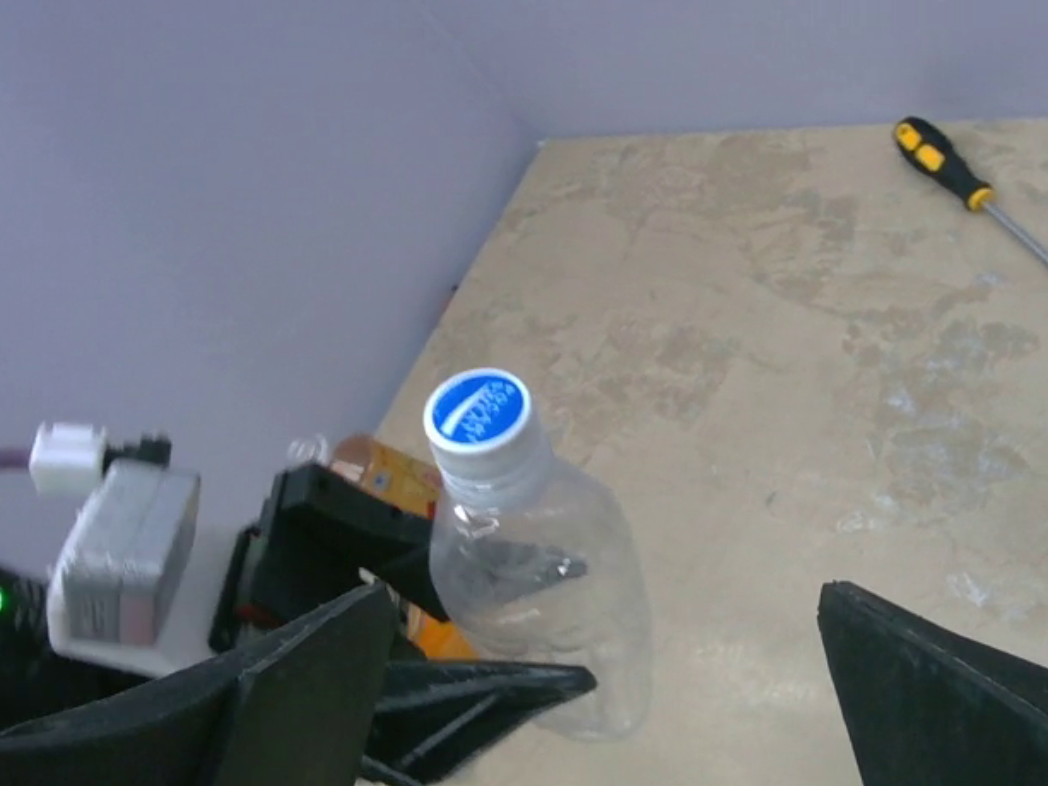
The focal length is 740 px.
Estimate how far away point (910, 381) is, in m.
0.497
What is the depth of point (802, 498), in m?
0.504
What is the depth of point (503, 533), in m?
0.209
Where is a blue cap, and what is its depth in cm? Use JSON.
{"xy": [479, 400], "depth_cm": 19.7}
